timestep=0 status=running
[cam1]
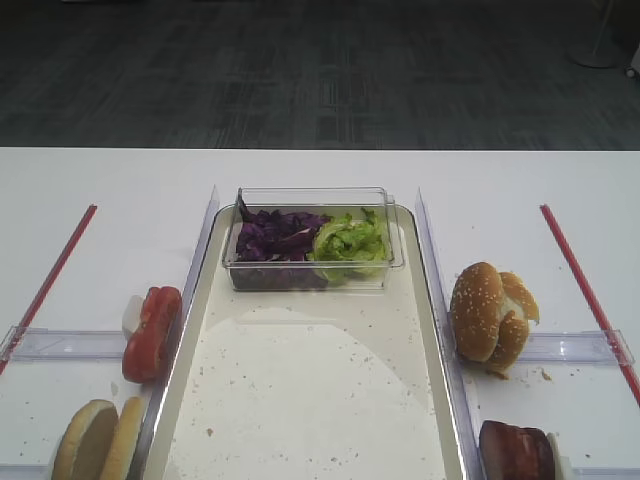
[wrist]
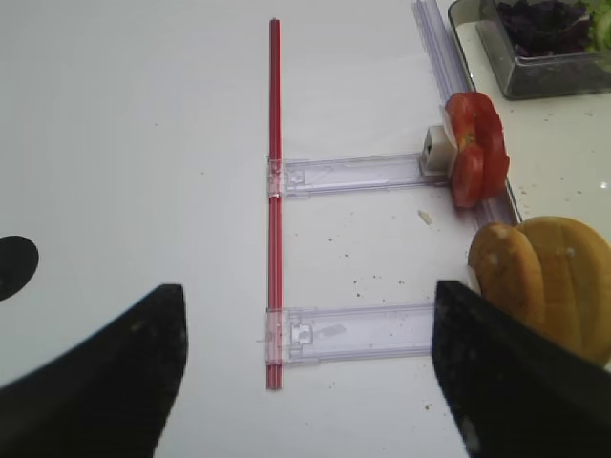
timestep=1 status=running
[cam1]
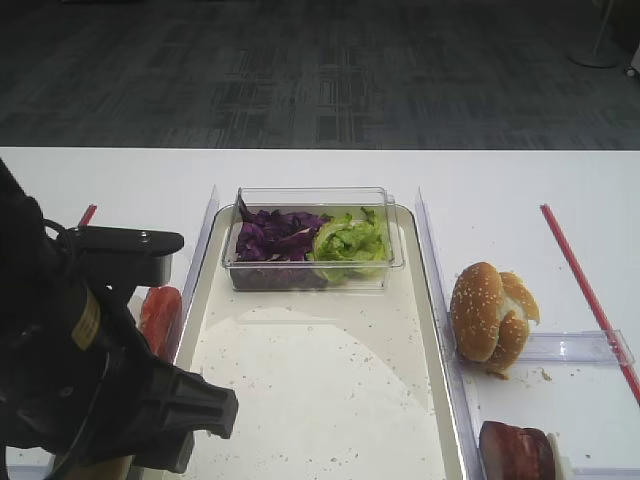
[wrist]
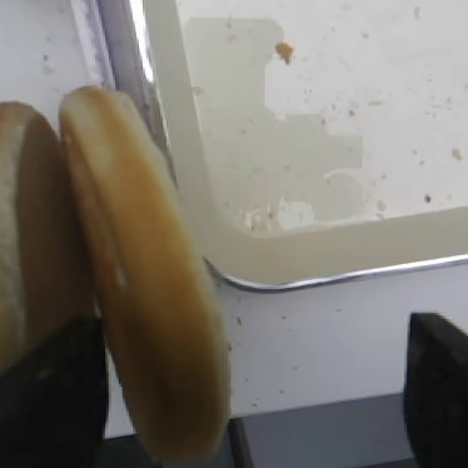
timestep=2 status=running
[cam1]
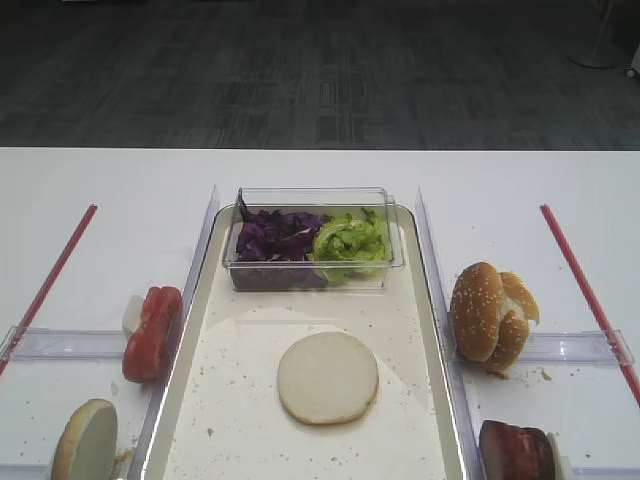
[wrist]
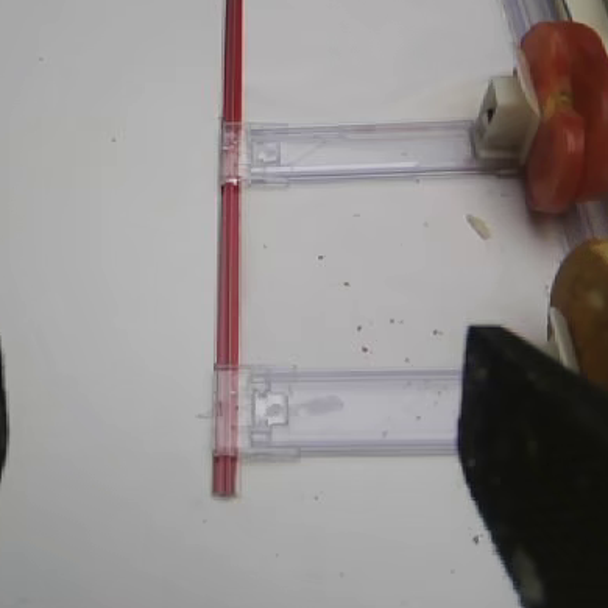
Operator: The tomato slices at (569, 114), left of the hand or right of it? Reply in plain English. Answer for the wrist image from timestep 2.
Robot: Looks like right.
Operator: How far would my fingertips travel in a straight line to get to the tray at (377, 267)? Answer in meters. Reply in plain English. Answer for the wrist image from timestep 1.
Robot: Around 0.082 metres to the tray at (377, 267).
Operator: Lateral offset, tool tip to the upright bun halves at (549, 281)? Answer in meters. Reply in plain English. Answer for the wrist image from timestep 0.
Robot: Maybe 0.140 metres right.
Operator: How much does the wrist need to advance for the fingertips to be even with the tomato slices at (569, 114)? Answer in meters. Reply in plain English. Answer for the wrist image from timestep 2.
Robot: 0.226 metres from the fingertips.
